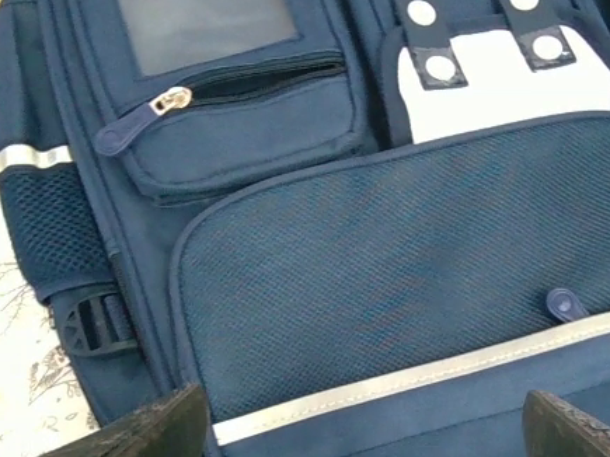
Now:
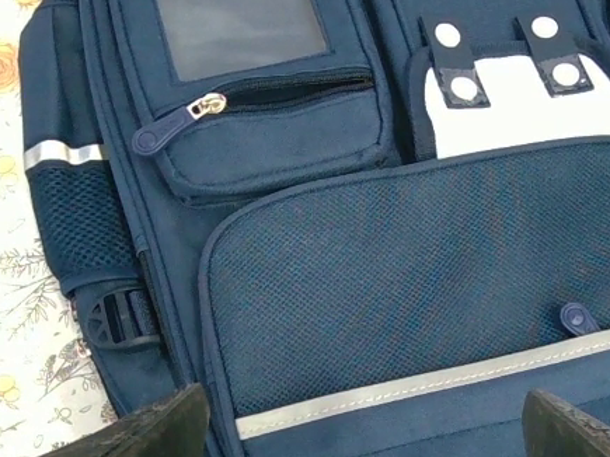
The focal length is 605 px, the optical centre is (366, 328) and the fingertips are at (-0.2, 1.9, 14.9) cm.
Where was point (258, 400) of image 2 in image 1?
[235, 403]
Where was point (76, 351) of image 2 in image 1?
[58, 358]
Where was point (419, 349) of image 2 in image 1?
[402, 344]
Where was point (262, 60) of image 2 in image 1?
[228, 50]
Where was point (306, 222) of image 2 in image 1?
[278, 216]
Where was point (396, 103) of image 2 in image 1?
[369, 87]
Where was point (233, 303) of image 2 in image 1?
[206, 304]
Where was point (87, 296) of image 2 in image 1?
[62, 303]
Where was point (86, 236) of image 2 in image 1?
[57, 241]
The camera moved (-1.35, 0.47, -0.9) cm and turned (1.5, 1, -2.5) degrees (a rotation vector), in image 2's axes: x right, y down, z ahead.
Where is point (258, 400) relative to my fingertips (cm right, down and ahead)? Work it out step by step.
Match in image 1: (235, 403)
Lens distortion: small
With the camera's turn undone = (235, 403) rotated by (-1.5, -1, 2.5) degrees = (220, 413)
Shift in x = 220 − 258 = -38 px
Pixels from centre = 220 − 366 = -146 px
Depth = (focal length × move right − pixels from centre × move ahead) ÷ shift = (605 × (-1.35) − (-146) × (-0.9)) ÷ (-38) = (-816.75 − 131.4) ÷ (-38) = -948.15 ÷ (-38) = 25.0 cm
Right of the camera = (x − centre x) × depth ÷ focal length = (258 − 366) × 25.0 ÷ 605 = -4.5 cm
Down from the camera = (y − centre y) × depth ÷ focal length = (400 − 328) × 25.0 ÷ 605 = 3.0 cm
Offset = (right, down, depth) − fingertips = (-4.5, 3.0, 25.0) − (-0.2, 1.9, 14.9) = (-4.3, 1.1, 10.1) cm
Would the fingertips close on that exact spot? no
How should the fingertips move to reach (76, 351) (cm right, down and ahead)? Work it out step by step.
Match in image 1: (58, 358)
Lens distortion: small
With the camera's turn undone = (58, 358) rotated by (-1.5, -1, 2.5) degrees = (43, 360)
Shift in x = 43 − 76 = -33 px
Pixels from centre = 43 − 366 = -323 px
Depth = (focal length × move right − pixels from centre × move ahead) ÷ shift = (605 × (-1.35) − (-323) × (-0.9)) ÷ (-33) = (-816.75 − 290.7) ÷ (-33) = -1107.45 ÷ (-33) = 33.6 cm
Right of the camera = (x − centre x) × depth ÷ focal length = (76 − 366) × 33.6 ÷ 605 = -16.1 cm
Down from the camera = (y − centre y) × depth ÷ focal length = (351 − 328) × 33.6 ÷ 605 = 1.3 cm
Offset = (right, down, depth) − fingertips = (-16.1, 1.3, 33.6) − (-0.2, 1.9, 14.9) = (-15.9, -0.6, 18.7) cm
Would the fingertips close on that exact spot? no
